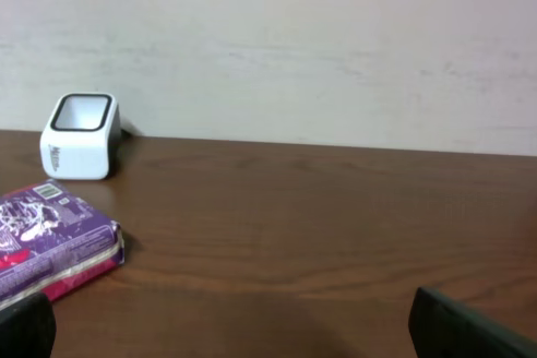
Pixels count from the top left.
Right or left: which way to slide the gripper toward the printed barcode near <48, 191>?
left

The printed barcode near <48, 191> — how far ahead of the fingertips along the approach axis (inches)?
9.7

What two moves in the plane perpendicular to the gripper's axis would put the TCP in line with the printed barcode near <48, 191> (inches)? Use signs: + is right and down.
(-7.0, 2.8)

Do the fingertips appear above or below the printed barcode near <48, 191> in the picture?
below

